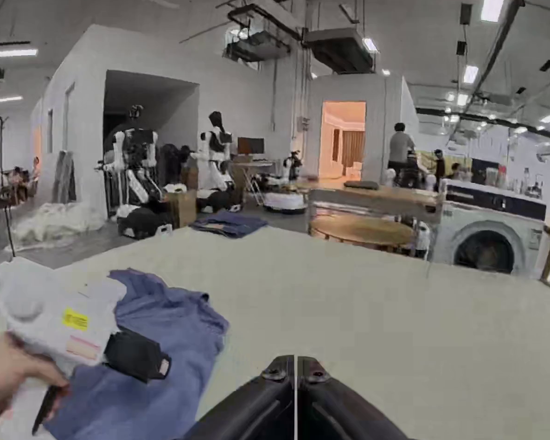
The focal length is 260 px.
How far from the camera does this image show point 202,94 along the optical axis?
15.621ft

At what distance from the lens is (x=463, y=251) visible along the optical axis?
1142mm

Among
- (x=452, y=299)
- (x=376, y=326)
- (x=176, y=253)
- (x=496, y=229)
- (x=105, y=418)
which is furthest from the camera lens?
(x=496, y=229)

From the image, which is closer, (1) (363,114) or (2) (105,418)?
(2) (105,418)

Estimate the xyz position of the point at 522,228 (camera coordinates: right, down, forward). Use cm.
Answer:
(122.2, 1.1, 91.8)

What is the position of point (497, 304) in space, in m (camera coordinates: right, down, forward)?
(0.610, 0.222, 0.525)

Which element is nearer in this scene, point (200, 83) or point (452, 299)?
point (452, 299)

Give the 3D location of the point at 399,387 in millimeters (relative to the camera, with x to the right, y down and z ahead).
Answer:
(190, 258, 321)

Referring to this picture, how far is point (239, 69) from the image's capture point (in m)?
5.391

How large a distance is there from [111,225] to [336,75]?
232.50 inches

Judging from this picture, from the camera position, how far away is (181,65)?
420.5cm

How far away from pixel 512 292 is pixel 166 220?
3.012 meters

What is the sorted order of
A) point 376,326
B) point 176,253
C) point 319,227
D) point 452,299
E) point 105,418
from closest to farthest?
point 105,418, point 376,326, point 452,299, point 176,253, point 319,227

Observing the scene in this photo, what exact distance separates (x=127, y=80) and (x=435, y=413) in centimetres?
521.4

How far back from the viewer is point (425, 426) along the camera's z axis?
24.3cm

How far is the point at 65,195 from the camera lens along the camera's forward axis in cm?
321.0

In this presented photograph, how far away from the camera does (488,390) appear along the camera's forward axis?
272 millimetres

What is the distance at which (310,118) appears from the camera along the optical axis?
6456mm

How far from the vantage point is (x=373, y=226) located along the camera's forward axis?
1.917 meters

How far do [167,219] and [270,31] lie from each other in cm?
487.3

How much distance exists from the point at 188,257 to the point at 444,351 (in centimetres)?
74.2

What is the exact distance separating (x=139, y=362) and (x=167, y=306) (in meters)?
0.269

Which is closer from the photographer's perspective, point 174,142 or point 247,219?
point 247,219
